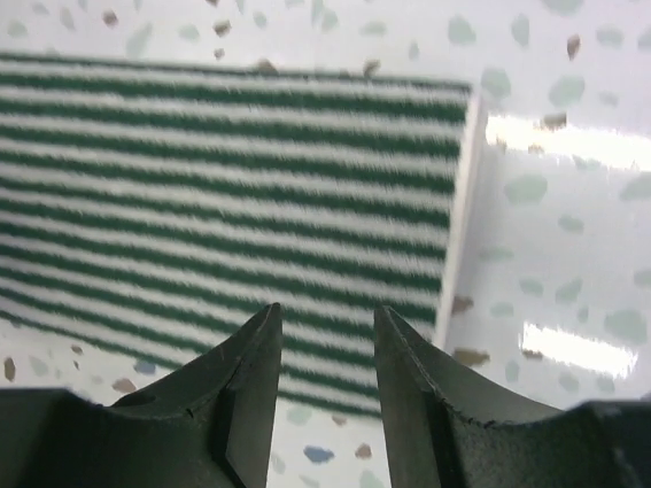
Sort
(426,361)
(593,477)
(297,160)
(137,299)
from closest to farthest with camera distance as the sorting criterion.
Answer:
(593,477)
(426,361)
(297,160)
(137,299)

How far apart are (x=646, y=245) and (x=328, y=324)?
159 mm

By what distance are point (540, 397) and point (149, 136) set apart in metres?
0.259

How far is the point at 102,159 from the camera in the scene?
27.8 cm

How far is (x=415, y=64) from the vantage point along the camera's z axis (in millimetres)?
230

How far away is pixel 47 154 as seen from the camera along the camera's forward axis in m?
0.293

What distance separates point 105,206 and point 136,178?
0.104 ft

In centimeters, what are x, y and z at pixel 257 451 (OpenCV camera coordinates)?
(-1.6, 4.8, 10.1)

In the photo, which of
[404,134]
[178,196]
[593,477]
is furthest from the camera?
[178,196]

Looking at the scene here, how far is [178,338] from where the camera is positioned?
28.7 cm

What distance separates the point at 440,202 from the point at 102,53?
23.3 cm

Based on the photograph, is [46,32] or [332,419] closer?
[332,419]

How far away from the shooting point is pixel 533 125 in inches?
8.51

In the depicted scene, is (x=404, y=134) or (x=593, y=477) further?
(x=404, y=134)

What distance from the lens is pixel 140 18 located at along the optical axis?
0.913ft

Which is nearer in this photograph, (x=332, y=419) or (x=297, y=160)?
(x=297, y=160)

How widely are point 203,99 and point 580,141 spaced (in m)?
0.192

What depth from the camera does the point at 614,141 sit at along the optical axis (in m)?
0.206

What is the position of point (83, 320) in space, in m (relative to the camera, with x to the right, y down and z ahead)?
(-0.170, 0.054, 0.315)

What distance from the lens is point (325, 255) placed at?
0.784 ft

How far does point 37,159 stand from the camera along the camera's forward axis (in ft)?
0.973

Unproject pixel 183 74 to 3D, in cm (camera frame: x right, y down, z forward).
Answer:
(-7.9, -9.4, 25.3)
